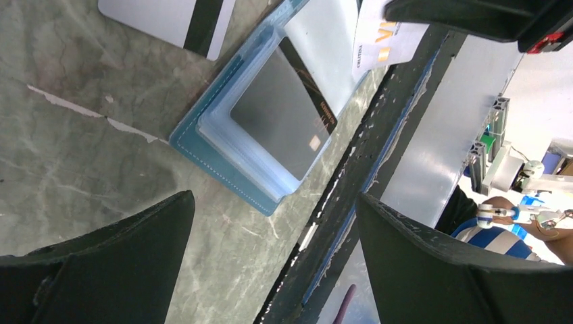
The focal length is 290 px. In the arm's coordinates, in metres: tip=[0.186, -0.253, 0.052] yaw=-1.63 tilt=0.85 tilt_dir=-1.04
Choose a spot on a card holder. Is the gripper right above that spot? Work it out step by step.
Card holder: at (255, 128)
Where the gripper would land: (232, 172)
Gap right in the picture ~ 0.012 m
Gap up in the picture ~ 0.026 m
Picture right, in the arm's axes = (cos(yaw), sin(yaw)) = (cos(-1.63), sin(-1.63)) = (-0.059, -0.998)
Picture up, in the arm's axes = (-sin(yaw), cos(yaw)) = (0.998, -0.059)
Move = gap right * picture right + gap up * picture up = 0.012 * (-0.059, -0.998) + 0.026 * (0.998, -0.059) = (0.025, -0.014) m
Target = tip + move = (0.186, -0.253) + (0.025, -0.014) = (0.211, -0.267) m
Distance to move = sqrt(0.025**2 + (-0.014)**2) = 0.029 m
Lined up (within 0.02 m)? 0.029 >= 0.02, so no
